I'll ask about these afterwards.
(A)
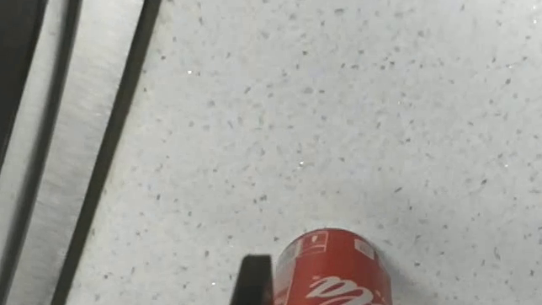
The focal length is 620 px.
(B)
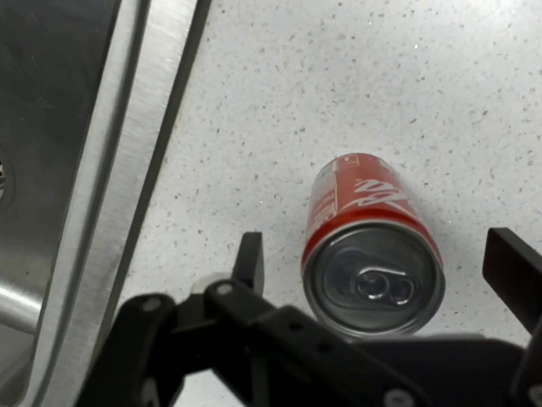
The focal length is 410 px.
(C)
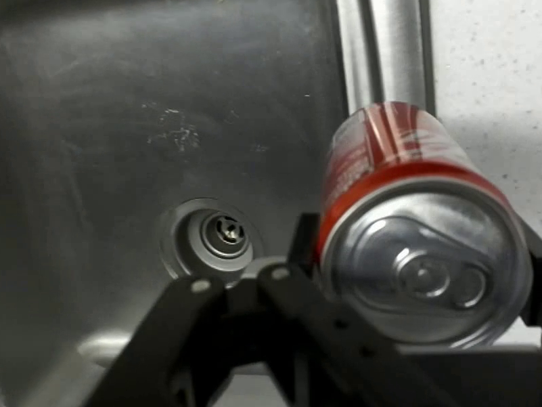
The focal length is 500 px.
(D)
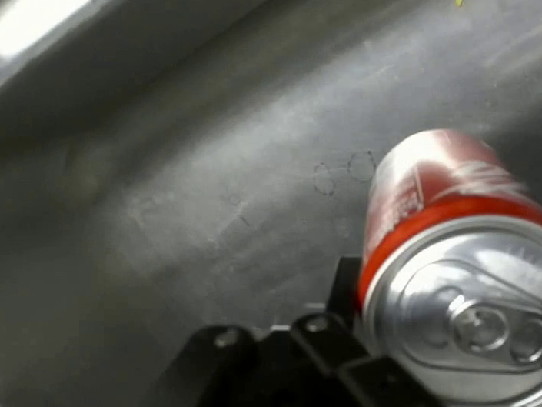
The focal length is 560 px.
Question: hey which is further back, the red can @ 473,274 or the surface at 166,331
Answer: The surface at 166,331, I'd say.

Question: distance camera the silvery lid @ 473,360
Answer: That's 5.1 inches.

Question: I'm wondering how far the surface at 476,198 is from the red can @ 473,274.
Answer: Somewhere around 0.7 inches.

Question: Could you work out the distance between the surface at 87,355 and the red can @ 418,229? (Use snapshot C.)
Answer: The distance is about 16.8 inches.

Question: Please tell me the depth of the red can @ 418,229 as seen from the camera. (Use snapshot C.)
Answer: Its depth is about 5.2 inches.

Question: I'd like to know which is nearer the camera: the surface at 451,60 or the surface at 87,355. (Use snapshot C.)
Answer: The surface at 451,60, it seems.

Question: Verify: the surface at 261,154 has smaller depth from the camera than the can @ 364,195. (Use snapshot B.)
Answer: No

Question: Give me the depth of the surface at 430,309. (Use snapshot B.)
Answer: The surface at 430,309 sits about 6.2 inches away.

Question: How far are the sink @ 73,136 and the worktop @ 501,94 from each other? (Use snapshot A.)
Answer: That's roughly 7.8 inches.

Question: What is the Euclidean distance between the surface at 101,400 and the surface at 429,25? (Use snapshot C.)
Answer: ~9.9 inches

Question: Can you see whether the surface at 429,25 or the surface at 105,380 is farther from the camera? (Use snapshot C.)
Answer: the surface at 429,25

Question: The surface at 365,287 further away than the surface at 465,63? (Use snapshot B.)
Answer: No

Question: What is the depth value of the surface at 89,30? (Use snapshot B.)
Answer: Close to 14.4 inches.

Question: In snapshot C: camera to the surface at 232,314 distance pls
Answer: The depth is 4.6 inches.

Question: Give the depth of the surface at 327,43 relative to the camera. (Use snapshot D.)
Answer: Somewhere near 11.0 inches.

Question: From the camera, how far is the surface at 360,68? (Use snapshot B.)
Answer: 9.3 inches, roughly.

